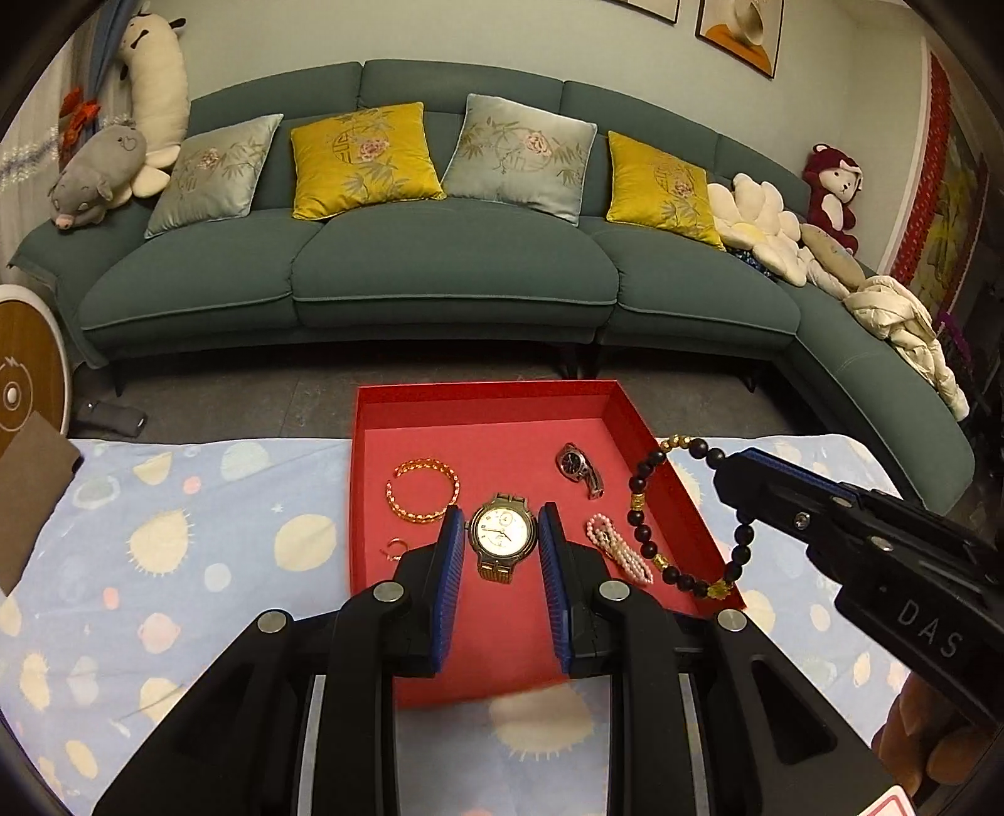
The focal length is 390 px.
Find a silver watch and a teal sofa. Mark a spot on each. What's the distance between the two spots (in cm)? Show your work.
Silver watch: pixel (581, 468), depth ≈ 32.5 cm
Teal sofa: pixel (452, 270), depth ≈ 72.8 cm
Offset across the image ≈ 37.8 cm
Depth offset = 72.8 − 32.5 = 40.3 cm
Total distance = √(offset across the image² + depth offset²) = √(37.8² + 40.3²) = 55.3 cm
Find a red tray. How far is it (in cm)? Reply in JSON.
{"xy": [480, 408], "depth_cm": 35.1}
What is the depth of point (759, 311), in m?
0.90
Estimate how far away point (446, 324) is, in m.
0.80
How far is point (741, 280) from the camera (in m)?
0.91
